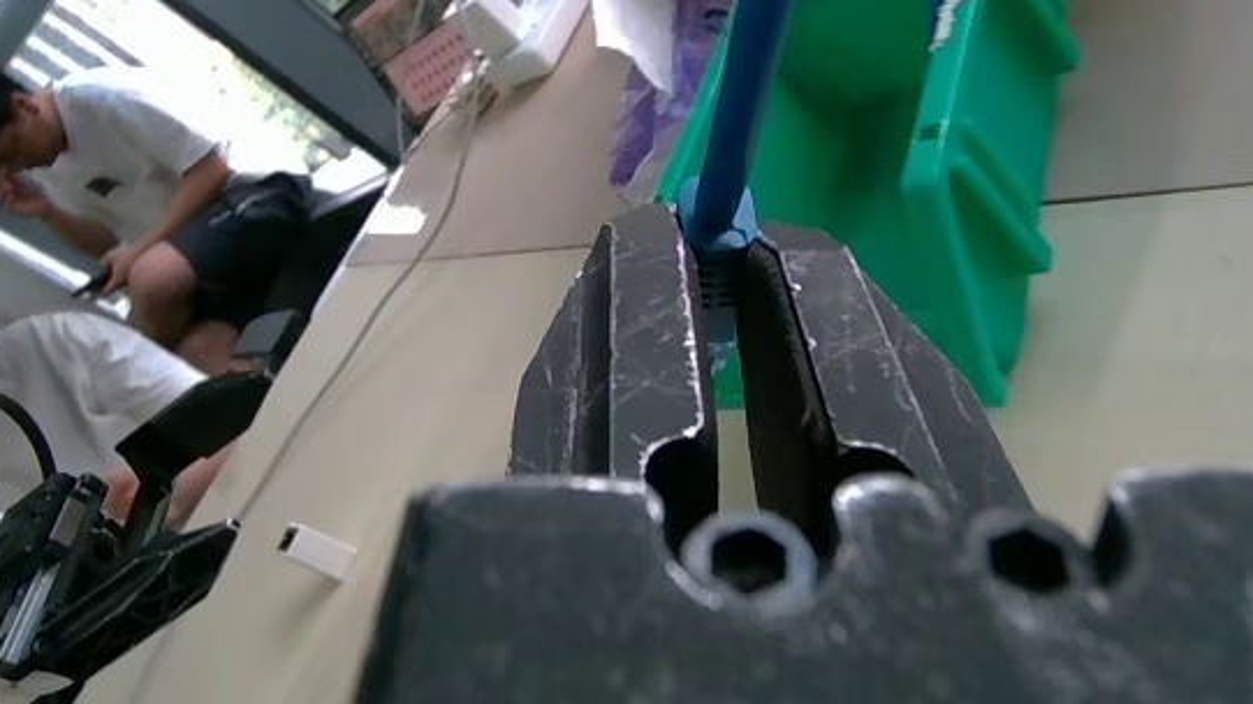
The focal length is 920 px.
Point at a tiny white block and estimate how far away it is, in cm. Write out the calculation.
Pixel: (318, 550)
Edges: (284, 535), (351, 567)
Size in pixels = √((351 − 284)² + (567 − 535)²) = 74 px
Actual size ≈ 3.9 cm
Depth = focal length × actual size / size in pixels = 920 × 3.9 / 74 = 48.5 cm
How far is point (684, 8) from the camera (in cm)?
50.6
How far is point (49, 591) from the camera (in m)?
0.35
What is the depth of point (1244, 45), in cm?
29.2
